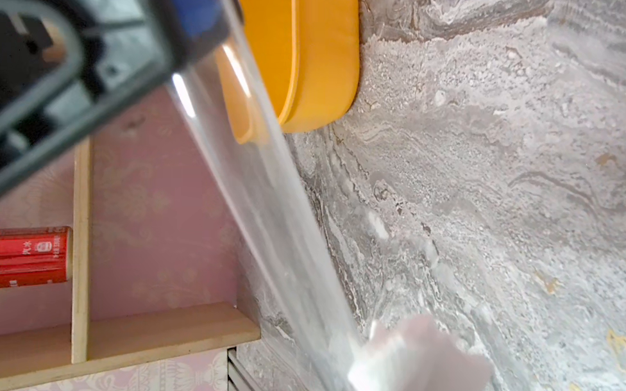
farther item, point (104, 181) vs point (231, 25):
point (104, 181)
nearer of point (509, 84) and point (297, 100):
point (509, 84)
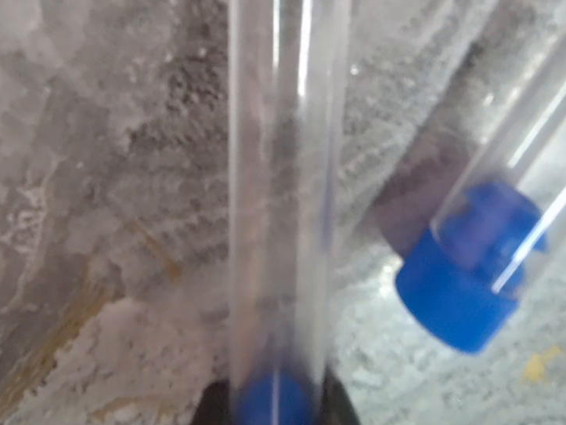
farther item, point (127, 190) vs point (427, 418):
point (427, 418)
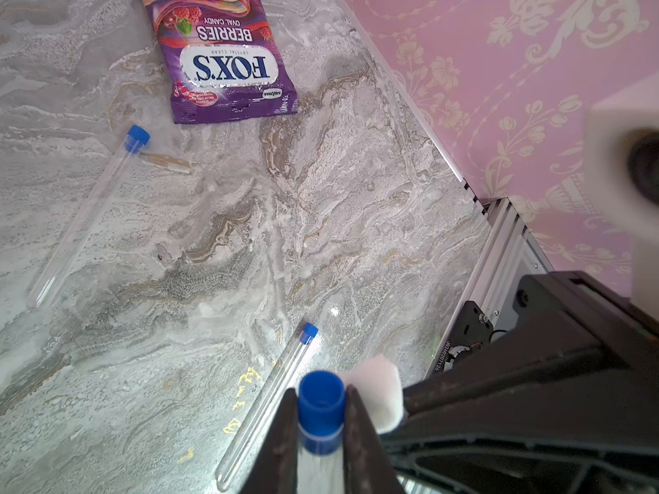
farther item, point (476, 456) vs point (377, 149):
point (377, 149)
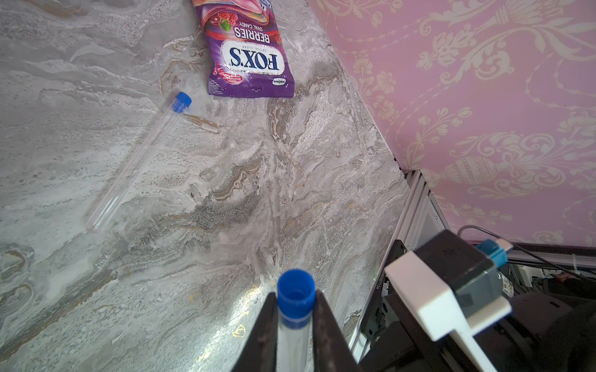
farther item, point (201, 224) vs point (363, 223):
point (363, 223)
